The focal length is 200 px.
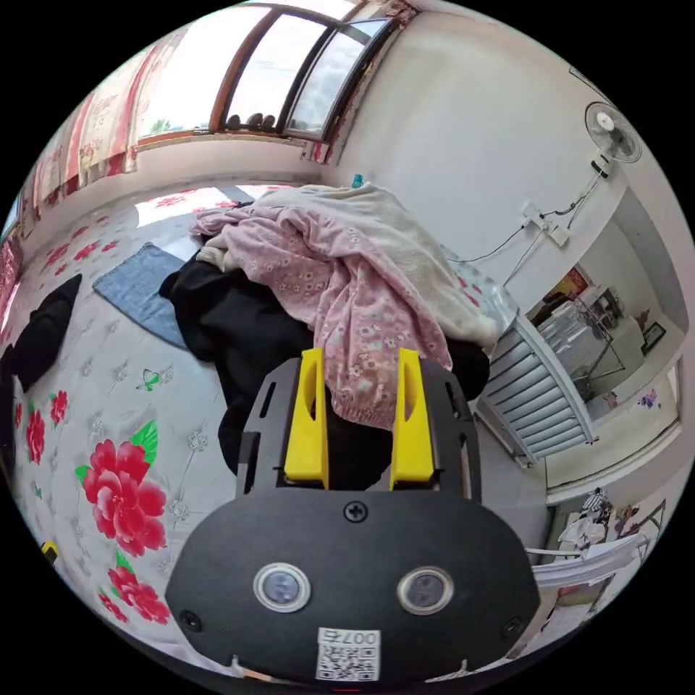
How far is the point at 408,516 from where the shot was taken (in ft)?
0.14
